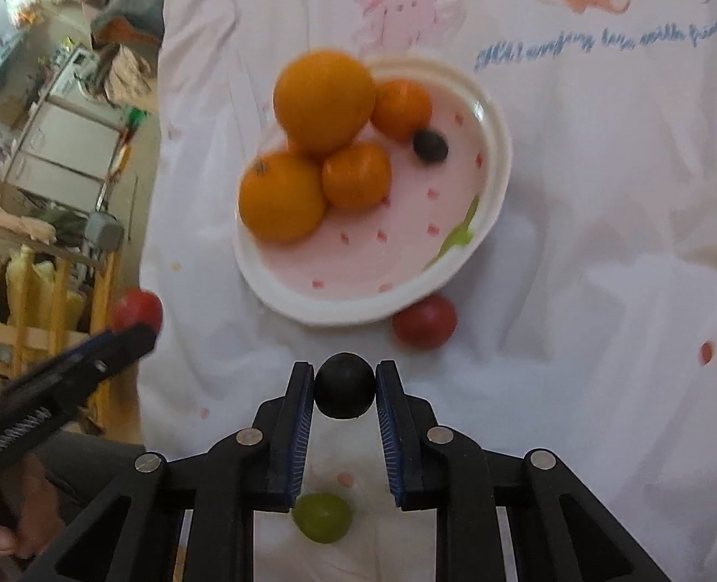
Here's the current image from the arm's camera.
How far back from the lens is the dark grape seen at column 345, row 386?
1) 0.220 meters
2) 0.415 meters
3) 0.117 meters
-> 3) 0.117 meters
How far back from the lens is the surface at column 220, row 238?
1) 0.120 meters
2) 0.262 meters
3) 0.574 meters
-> 2) 0.262 meters
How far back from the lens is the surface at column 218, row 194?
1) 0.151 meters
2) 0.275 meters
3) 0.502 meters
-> 2) 0.275 meters
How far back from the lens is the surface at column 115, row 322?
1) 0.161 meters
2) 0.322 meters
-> 1) 0.161 meters
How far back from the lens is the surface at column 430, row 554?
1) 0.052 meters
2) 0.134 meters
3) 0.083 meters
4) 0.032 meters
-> 2) 0.134 meters
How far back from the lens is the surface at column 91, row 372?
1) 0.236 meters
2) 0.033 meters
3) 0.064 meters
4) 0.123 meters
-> 4) 0.123 meters
